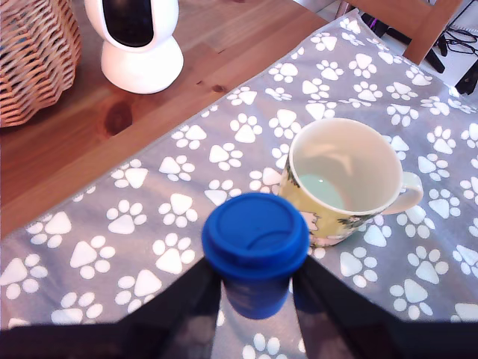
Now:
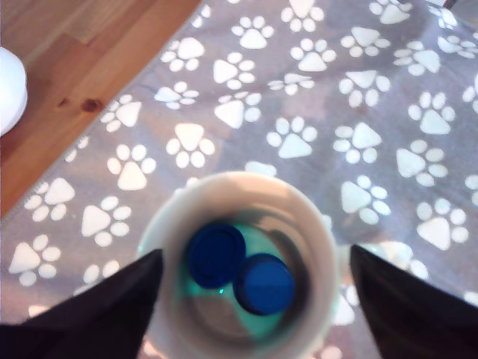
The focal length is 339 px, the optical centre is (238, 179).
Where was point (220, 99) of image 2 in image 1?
[309, 101]
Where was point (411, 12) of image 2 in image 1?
[431, 81]
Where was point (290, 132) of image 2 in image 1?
hidden
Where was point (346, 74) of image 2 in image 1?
[391, 104]
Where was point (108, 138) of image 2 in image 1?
[232, 108]
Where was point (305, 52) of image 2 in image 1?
[362, 89]
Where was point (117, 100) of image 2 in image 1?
[239, 88]
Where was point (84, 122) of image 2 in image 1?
[213, 97]
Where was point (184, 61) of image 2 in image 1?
[284, 76]
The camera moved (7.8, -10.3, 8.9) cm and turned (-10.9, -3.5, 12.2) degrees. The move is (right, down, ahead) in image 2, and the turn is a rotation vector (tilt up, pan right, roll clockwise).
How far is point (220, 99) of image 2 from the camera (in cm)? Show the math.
Match in image 1: (309, 101)
Lens distortion: small
Without the rotation = (309, 101) rotated by (10.9, 3.5, -12.2) degrees = (310, 11)
Disparity in x = 310 - 220 = 90 px
Pixels from centre = 310 - 238 = 72 px
Depth = (focal length * move right - pixels from centre * move ahead) / disparity = (339 * 7.8 - 72 * 8.9) / 90 = (2644.2 - 640.8) / 90 = 2003.4 / 90 = 22.3 cm
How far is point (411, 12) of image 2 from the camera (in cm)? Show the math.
Match in image 1: (431, 81)
Lens distortion: small
Without the rotation = (431, 81) rotated by (10.9, 3.5, -12.2) degrees = (443, -47)
Disparity in y = -47 - 12 = -59 px
Pixels from centre = -47 - 179 = -226 px
Depth = (focal length * move down - pixels from centre * move ahead) / disparity = (339 * (-10.3) - (-226) * 8.9) / (-59) = (-3491.7 - (-2011.4)) / (-59) = -1480.3 / (-59) = 25.1 cm
